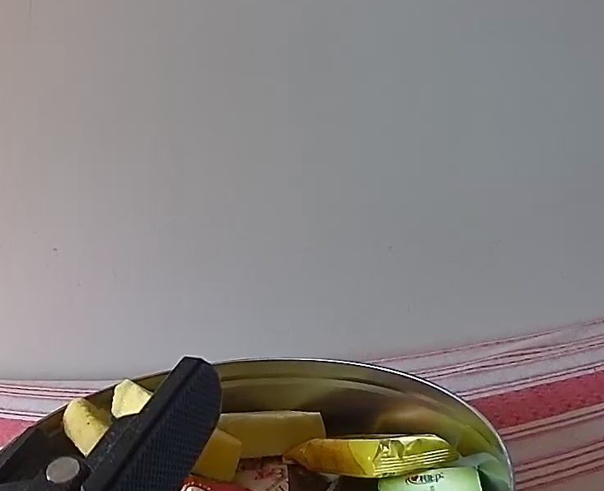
Estimate how far from the lens pixel (341, 451) is. Give it in cm.
Roughly 26.3 centimeters from the viewpoint.
the depth at pixel (462, 352)? Give it in cm.
About 46.4 centimeters.
Distance, pixel (255, 187) to pixel (522, 334)? Give it in cm.
It comes to 30.1 centimeters.
